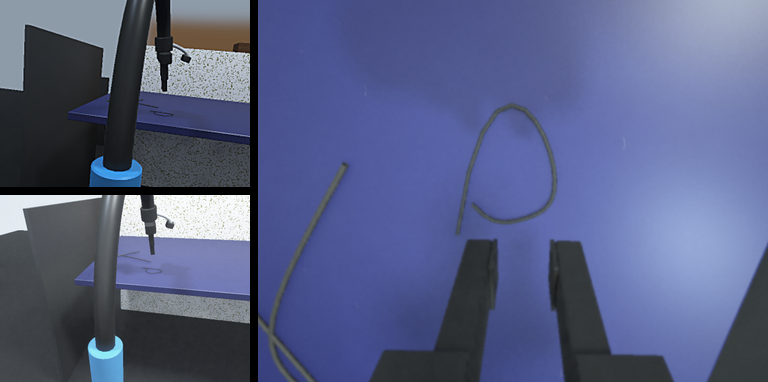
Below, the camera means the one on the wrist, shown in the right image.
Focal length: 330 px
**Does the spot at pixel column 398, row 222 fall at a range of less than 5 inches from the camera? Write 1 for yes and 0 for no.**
0

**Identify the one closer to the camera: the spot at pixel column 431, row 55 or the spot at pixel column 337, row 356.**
the spot at pixel column 431, row 55

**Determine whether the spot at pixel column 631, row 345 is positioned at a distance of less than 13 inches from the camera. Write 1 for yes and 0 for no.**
1

